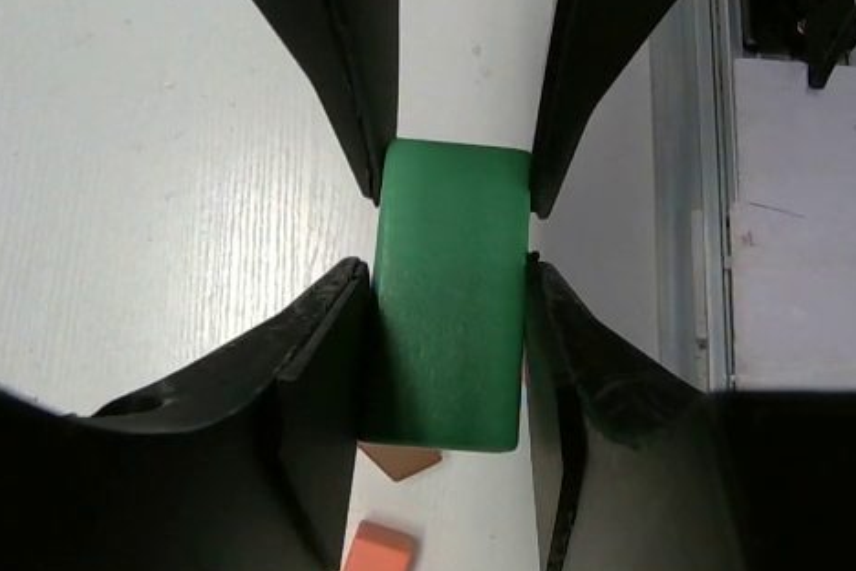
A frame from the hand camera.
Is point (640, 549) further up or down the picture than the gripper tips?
Down.

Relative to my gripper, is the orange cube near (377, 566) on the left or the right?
Left.

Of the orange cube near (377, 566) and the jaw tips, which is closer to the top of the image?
The jaw tips.

